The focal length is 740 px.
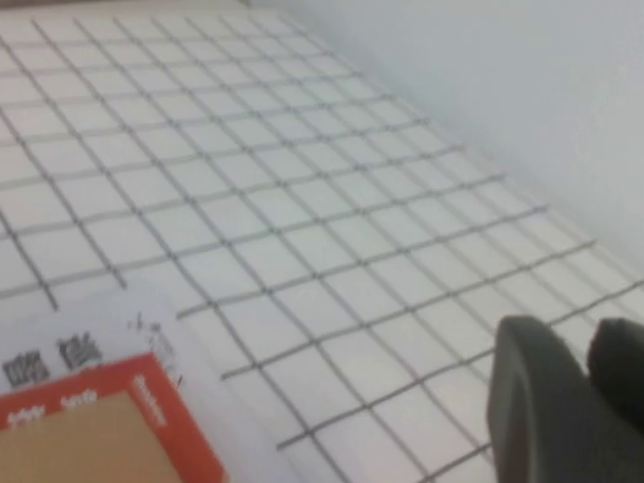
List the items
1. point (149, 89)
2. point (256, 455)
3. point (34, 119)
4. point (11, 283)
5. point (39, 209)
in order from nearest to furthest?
point (256, 455) → point (11, 283) → point (39, 209) → point (34, 119) → point (149, 89)

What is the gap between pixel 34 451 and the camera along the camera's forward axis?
28.5cm

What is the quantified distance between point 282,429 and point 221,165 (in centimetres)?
24.1

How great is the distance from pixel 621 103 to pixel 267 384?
36.4 centimetres

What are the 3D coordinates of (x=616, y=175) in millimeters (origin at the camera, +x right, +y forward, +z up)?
(227, 587, 51)

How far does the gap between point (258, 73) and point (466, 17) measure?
195mm

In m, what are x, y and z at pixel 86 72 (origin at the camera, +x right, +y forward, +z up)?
(-0.195, 0.605, 0.140)

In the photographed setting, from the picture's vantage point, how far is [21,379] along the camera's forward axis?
33.1 centimetres

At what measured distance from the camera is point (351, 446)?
0.365 metres

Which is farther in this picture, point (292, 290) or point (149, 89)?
point (149, 89)

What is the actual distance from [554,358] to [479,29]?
59.7 cm

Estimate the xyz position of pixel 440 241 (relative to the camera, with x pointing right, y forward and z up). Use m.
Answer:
(0.086, 0.541, 0.000)

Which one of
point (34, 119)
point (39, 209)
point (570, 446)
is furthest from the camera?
point (34, 119)

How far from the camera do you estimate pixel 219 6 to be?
2.751 feet

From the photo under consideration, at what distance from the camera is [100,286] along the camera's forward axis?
1.320 feet

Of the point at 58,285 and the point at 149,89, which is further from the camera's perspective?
the point at 149,89

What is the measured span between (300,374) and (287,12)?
0.565m

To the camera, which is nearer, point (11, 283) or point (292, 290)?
point (11, 283)

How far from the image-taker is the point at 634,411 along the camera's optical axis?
8.7 centimetres

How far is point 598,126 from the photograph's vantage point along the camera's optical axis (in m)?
0.589

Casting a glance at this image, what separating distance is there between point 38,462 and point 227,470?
0.081 metres

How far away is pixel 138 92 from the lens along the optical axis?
0.601 metres

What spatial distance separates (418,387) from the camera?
1.353ft
